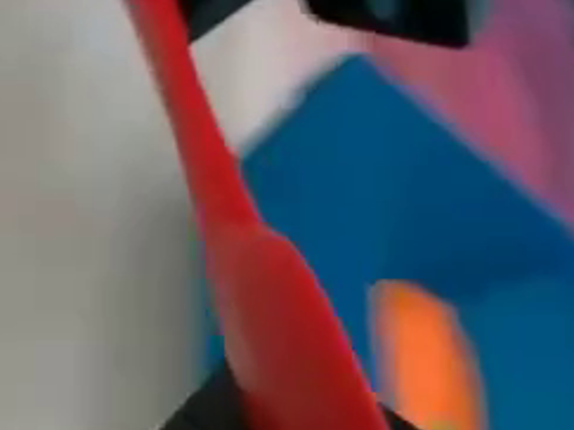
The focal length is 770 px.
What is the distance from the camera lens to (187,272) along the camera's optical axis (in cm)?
25.0

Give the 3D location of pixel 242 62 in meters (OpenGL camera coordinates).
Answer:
(-0.021, 0.067, -0.345)

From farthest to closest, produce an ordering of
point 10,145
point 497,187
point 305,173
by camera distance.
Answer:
point 497,187, point 305,173, point 10,145

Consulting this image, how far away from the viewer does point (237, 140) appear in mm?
313

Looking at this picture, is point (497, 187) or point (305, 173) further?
point (497, 187)

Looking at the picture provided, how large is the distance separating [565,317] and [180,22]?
26.9 cm

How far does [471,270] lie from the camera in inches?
14.27

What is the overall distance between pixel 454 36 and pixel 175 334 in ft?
0.411

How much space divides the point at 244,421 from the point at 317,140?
22.4 cm

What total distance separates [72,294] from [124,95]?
0.088 m

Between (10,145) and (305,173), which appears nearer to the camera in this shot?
(10,145)

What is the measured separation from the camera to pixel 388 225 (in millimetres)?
341

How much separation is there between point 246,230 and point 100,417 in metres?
0.124

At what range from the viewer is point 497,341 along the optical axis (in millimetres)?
362

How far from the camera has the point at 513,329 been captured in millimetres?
360

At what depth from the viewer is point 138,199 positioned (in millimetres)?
249

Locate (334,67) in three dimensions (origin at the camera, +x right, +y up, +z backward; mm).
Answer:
(15, 52, -278)

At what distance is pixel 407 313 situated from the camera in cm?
33.7

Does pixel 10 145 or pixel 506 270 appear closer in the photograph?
pixel 10 145

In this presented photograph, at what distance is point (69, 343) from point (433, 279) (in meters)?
0.207

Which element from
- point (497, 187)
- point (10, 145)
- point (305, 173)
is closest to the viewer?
point (10, 145)

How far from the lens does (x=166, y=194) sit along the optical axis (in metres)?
0.261

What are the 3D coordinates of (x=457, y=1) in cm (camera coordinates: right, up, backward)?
(4.8, 6.2, -23.6)
